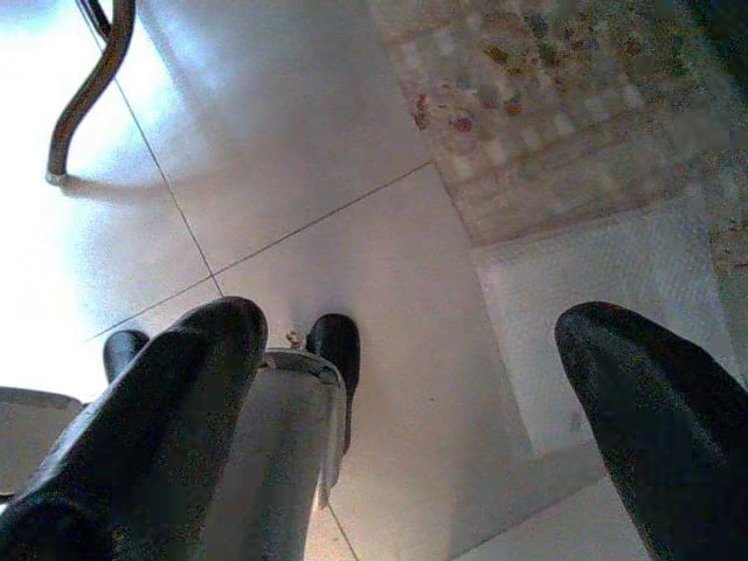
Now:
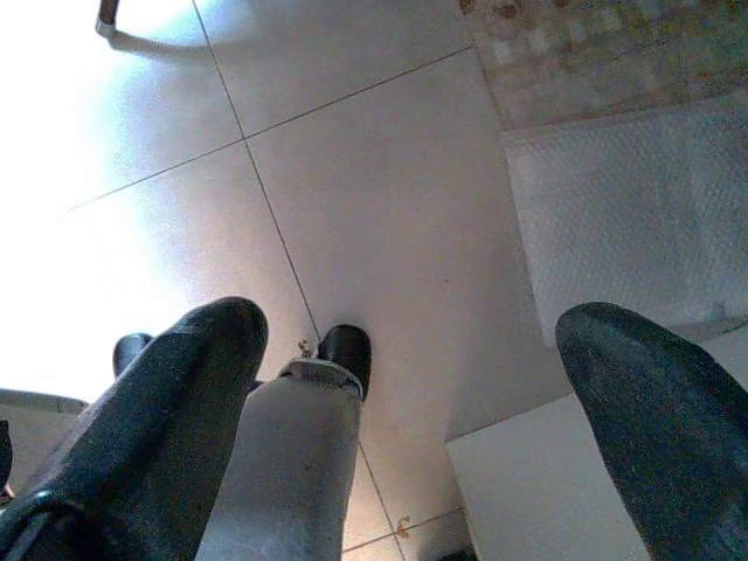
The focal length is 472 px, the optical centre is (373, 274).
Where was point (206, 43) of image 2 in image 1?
[162, 180]
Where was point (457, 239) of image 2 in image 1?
[437, 356]
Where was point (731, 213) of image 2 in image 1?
[698, 305]
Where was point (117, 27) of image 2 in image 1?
[68, 173]
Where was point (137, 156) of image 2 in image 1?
[101, 303]
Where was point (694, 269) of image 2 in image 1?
hidden
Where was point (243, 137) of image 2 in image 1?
[211, 274]
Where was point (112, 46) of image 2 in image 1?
[65, 193]
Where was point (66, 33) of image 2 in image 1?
[15, 183]
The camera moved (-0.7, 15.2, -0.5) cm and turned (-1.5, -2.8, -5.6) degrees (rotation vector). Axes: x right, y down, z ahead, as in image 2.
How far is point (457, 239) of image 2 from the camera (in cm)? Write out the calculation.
Match in image 1: (437, 356)
Lens distortion: small
Corrected for the turn = (437, 356) rotated by (1.5, 2.8, 5.6) degrees = (453, 351)
Shift in y = 351 - 239 = 112 px
Pixels from centre = 351 - 274 = 77 px
Depth = (focal length * move down - pixels from centre * move ahead) / shift = (472 * 15.2 - 77 * (-0.5)) / 112 = (7174.4 - (-38.5)) / 112 = 7212.9 / 112 = 64.4 cm
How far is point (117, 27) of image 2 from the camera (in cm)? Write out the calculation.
Match in image 1: (68, 173)
Lens distortion: small
Corrected for the turn = (68, 173) rotated by (1.5, 2.8, 5.6) degrees = (109, 136)
Shift in y = 136 - 27 = 109 px
Pixels from centre = 136 - 274 = -138 px
Depth = (focal length * move down - pixels from centre * move ahead) / shift = (472 * 15.2 - (-138) * (-0.5)) / 109 = (7174.4 - 69) / 109 = 7105.4 / 109 = 65.2 cm
